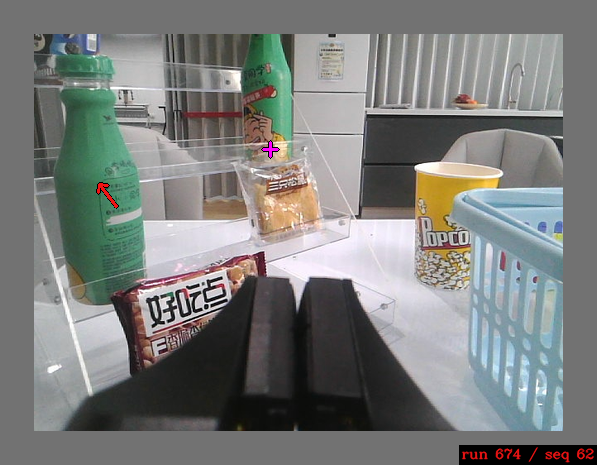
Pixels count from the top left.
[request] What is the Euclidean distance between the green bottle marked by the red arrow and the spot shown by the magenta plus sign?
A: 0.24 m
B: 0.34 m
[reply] A
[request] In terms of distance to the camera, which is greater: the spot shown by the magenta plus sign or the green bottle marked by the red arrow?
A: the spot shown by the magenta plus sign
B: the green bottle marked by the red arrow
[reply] A
